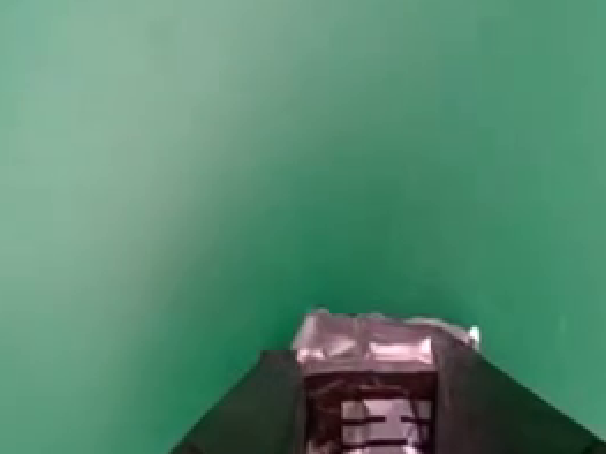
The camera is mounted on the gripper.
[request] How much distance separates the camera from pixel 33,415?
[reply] approximately 0.107 m
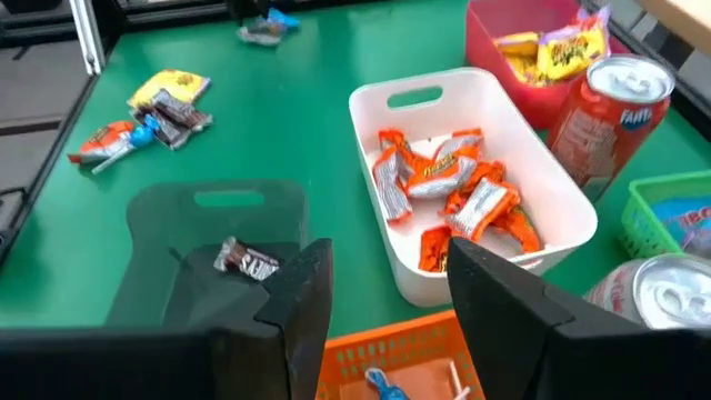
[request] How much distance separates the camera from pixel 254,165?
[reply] approximately 0.398 m
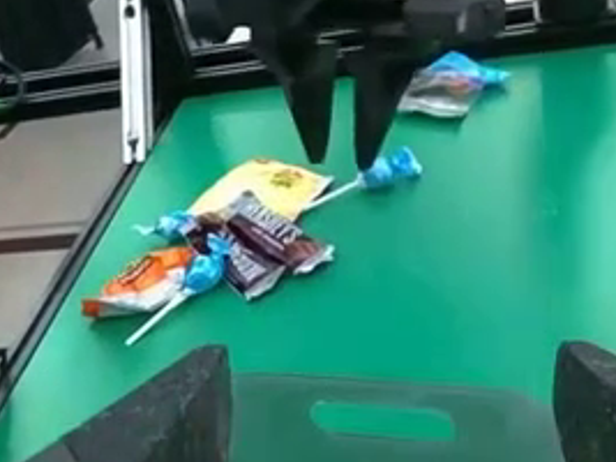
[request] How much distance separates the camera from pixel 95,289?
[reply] approximately 0.503 m
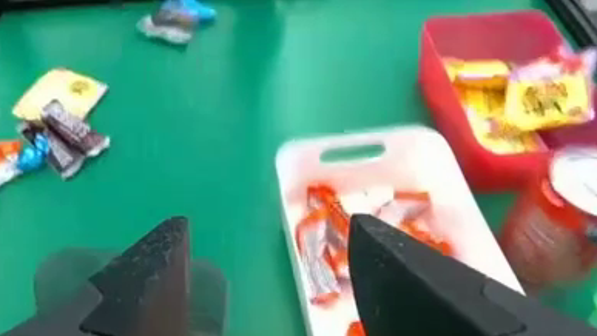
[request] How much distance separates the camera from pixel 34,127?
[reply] approximately 0.483 m
